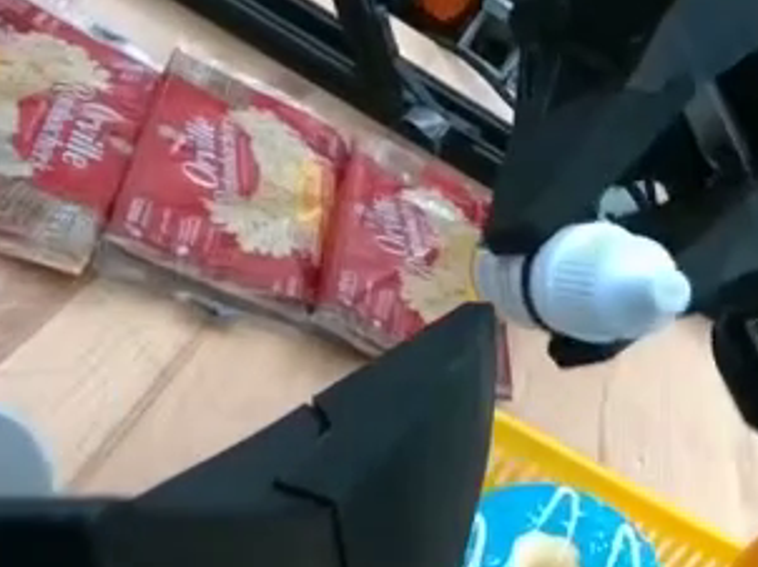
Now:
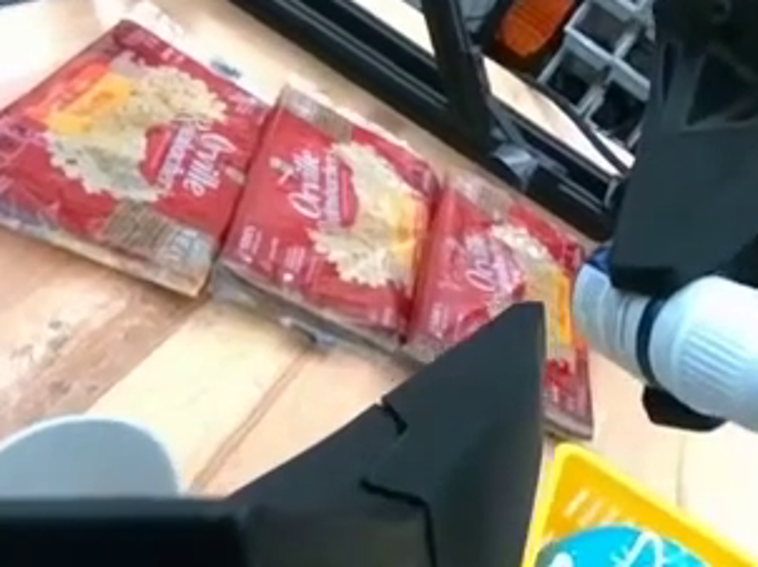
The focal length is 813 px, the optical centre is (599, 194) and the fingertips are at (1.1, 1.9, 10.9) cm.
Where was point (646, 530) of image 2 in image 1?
[562, 485]
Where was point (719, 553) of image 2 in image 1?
[636, 502]
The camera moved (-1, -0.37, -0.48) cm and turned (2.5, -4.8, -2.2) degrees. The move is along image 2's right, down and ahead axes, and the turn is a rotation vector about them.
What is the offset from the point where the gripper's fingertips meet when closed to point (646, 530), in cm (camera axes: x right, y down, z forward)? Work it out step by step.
Same point in image 1: (562, 485)
Lens distortion: small
Without the rotation = (562, 485) rotated by (-2.5, 4.8, 2.2) degrees = (618, 525)
Shift in x = 618 - 646 = -28 px
Pixels from centre = 618 - 599 = 19 px
Depth = (focal length * move right - pixels from centre * move ahead) / shift = (813 * (-1) - 19 * (-0.48)) / (-28) = (-813 - (-9.12)) / (-28) = -803.88 / (-28) = 28.7 cm
Right of the camera = (x - centre x) * depth / focal length = (646 - 599) * 28.7 / 813 = 1.7 cm
Down from the camera = (y - centre y) * depth / focal length = (530 - 194) * 28.7 / 813 = 11.9 cm
From the fingertips = (right, down, depth) - fingertips = (1.7, 11.9, 28.7) - (1.1, 1.9, 10.9) = (0.6, 10.0, 17.8) cm
Between the fingers? no
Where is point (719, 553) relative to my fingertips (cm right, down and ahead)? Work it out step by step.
Same point in image 1: (636, 502)
Lens distortion: small
Without the rotation = (636, 502) rotated by (-2.5, 4.8, 2.2) degrees = (693, 548)
Shift in x = 693 - 719 = -26 px
Pixels from centre = 693 - 599 = 94 px
Depth = (focal length * move right - pixels from centre * move ahead) / shift = (813 * (-1) - 94 * (-0.48)) / (-26) = (-813 - (-45.12)) / (-26) = -767.88 / (-26) = 29.5 cm
Right of the camera = (x - centre x) * depth / focal length = (719 - 599) * 29.5 / 813 = 4.4 cm
Down from the camera = (y - centre y) * depth / focal length = (553 - 194) * 29.5 / 813 = 13.0 cm
From the fingertips = (right, down, depth) - fingertips = (4.4, 13.0, 29.5) - (1.1, 1.9, 10.9) = (3.3, 11.1, 18.6) cm
Between the fingers? no
